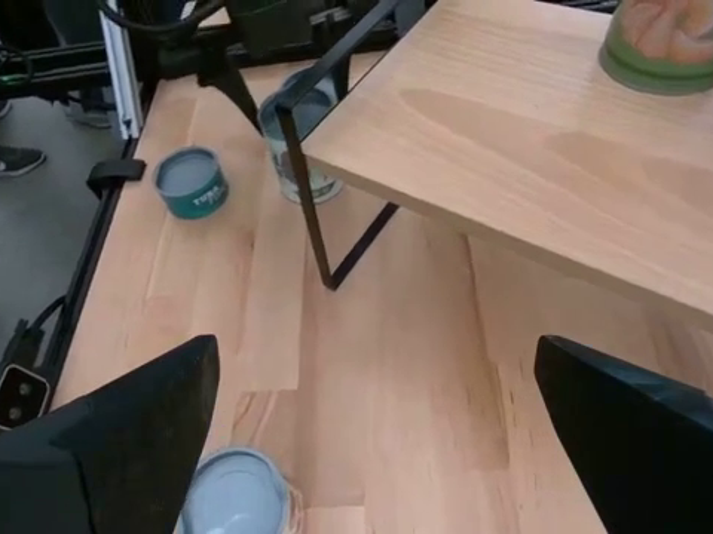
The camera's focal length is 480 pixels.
Input: For a two-finger grasp, how wide is the blue-lidded can near 189,180? Answer in inches.
Output: 2
Input: So how far away from us is the blue-lidded can near 189,180 in this picture? Answer in inches.
Output: 17
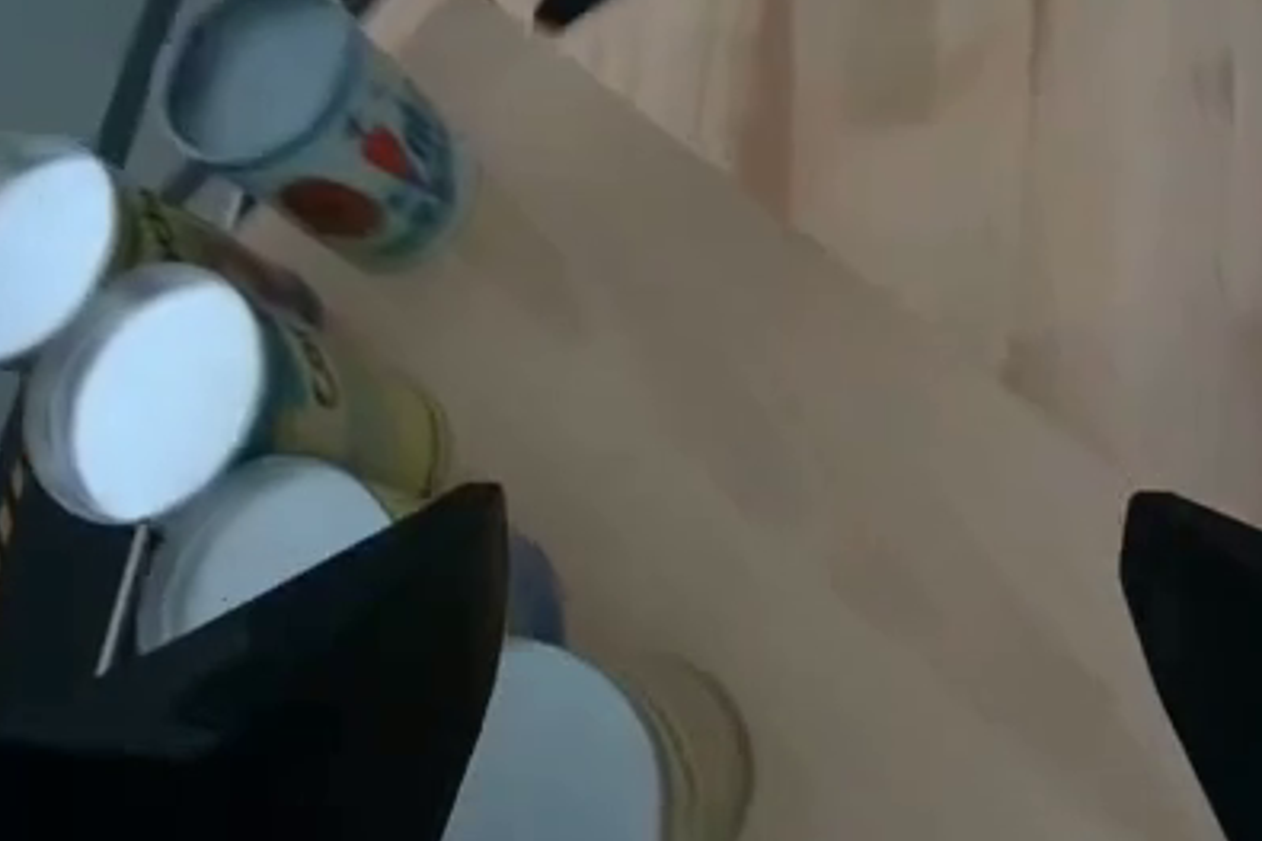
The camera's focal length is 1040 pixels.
Input: For a two-finger grasp, how wide is the can near 301,116? Answer in inches.
Output: 2
Input: So how far away from us is the can near 301,116 in this picture? Answer in inches.
Output: 11
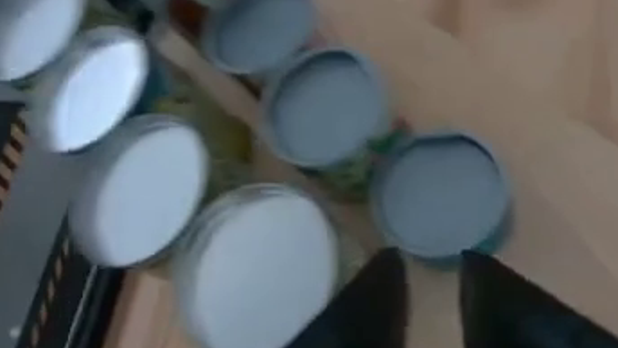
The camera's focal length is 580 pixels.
Input: So how far away from us is the can near 331,124 in this picture? Answer in inches.
Output: 11
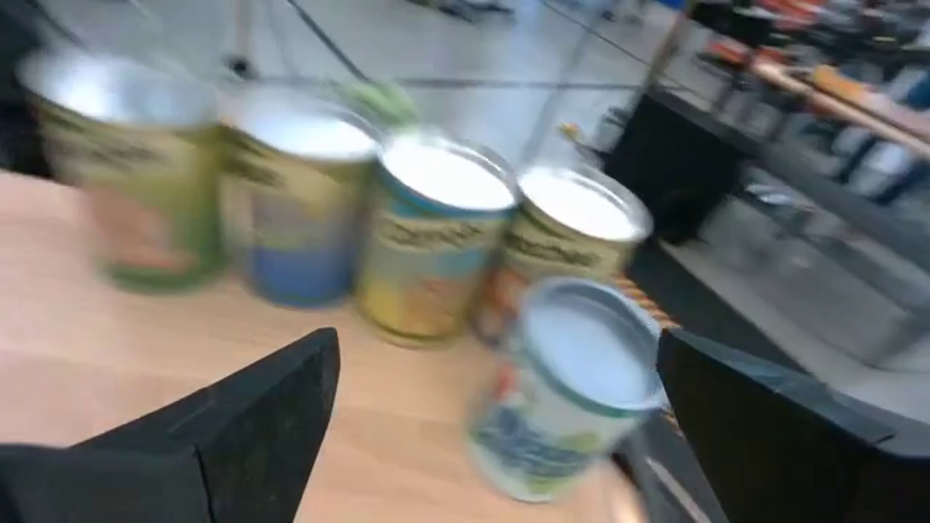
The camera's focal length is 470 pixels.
Input: So how far away from us is the green-dotted can near 127,116 in this picture? Answer in inches.
Output: 7
